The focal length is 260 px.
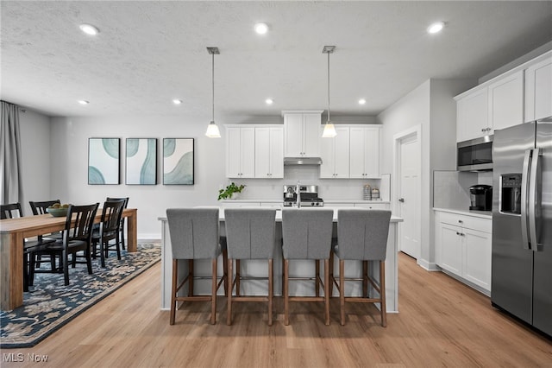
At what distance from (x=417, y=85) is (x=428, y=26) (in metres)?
1.67

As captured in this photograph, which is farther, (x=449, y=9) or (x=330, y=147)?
(x=330, y=147)

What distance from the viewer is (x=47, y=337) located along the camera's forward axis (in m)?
2.07

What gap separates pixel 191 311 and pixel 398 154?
13.6ft

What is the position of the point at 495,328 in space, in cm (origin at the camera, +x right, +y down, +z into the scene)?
(186, 122, 222)

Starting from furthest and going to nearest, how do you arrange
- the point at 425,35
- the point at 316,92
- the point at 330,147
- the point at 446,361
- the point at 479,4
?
the point at 330,147
the point at 316,92
the point at 425,35
the point at 479,4
the point at 446,361

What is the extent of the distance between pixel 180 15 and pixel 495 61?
3.61 m

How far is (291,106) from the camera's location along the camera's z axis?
5.04 meters

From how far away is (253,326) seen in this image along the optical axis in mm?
2254

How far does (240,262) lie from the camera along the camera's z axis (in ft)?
8.90

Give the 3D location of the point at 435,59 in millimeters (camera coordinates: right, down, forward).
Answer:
(1892, -1474, 3105)

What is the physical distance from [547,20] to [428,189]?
2.07 m

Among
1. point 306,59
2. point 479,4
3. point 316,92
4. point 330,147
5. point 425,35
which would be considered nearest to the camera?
point 479,4

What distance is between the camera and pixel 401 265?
3.93 meters

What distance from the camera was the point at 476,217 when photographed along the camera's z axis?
2.87m

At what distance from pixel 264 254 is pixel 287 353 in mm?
750

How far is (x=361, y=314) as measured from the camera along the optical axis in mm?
2482

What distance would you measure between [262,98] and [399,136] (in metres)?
2.47

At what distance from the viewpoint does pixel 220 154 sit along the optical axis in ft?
18.9

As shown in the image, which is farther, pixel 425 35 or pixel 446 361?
pixel 425 35

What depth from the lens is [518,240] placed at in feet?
7.26

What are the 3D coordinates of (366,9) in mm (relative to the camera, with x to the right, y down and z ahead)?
(762, -1462, 2199)

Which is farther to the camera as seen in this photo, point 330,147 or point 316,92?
point 330,147
